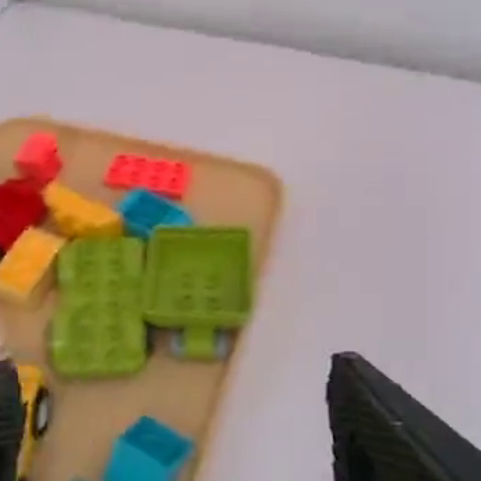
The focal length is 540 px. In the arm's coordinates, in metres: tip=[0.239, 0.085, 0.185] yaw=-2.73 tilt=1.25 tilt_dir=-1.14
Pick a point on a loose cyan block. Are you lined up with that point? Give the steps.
Loose cyan block: at (149, 460)
Spot straight below the gripper: below the picture
Error right in the picture ≈ -0.025 m
Error up in the picture ≈ 0.052 m
Picture right, in the arm's axes = (cos(yaw), sin(yaw)) = (cos(-2.73), sin(-2.73)) = (-0.916, -0.400)
Picture up, in the arm's axes = (-sin(yaw), cos(yaw)) = (0.400, -0.916)
Move = error right · picture right + error up · picture up = -0.025 · (-0.916, -0.400) + 0.052 · (0.400, -0.916) = (0.044, -0.038) m
Target = tip + move = (0.239, 0.085) + (0.044, -0.038) = (0.283, 0.047) m
Distance to move = √(0.044² + (-0.038)²) = 0.058 m
Lined up (within 0.02 m)? 0.058 ≥ 0.02, so no
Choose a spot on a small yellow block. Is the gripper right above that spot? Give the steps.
Small yellow block: at (26, 264)
Spot straight below the gripper: below the picture
Error right in the picture ≈ -0.112 m
Error up in the picture ≈ 0.178 m
Picture right, in the arm's axes = (cos(yaw), sin(yaw)) = (cos(-2.73), sin(-2.73)) = (-0.916, -0.400)
Picture up, in the arm's axes = (-sin(yaw), cos(yaw)) = (0.400, -0.916)
Move = error right · picture right + error up · picture up = -0.112 · (-0.916, -0.400) + 0.178 · (0.400, -0.916) = (0.174, -0.118) m
Target = tip + move = (0.239, 0.085) + (0.174, -0.118) = (0.413, -0.033) m
Distance to move = √(0.174² + (-0.118)²) = 0.210 m
Lined up (within 0.02 m)? 0.210 ≥ 0.02, so no
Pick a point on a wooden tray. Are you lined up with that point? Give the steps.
Wooden tray: at (231, 185)
Spot straight below the gripper: below the picture
Error right in the picture ≈ 0.031 m
Error up in the picture ≈ 0.263 m
Picture right, in the arm's axes = (cos(yaw), sin(yaw)) = (cos(-2.73), sin(-2.73)) = (-0.916, -0.400)
Picture up, in the arm's axes = (-sin(yaw), cos(yaw)) = (0.400, -0.916)
Move = error right · picture right + error up · picture up = 0.031 · (-0.916, -0.400) + 0.263 · (0.400, -0.916) = (0.077, -0.253) m
Target = tip + move = (0.239, 0.085) + (0.077, -0.253) = (0.316, -0.168) m
Distance to move = √(0.077² + (-0.253)²) = 0.264 m
Lined up (within 0.02 m)? 0.264 ≥ 0.02, so no
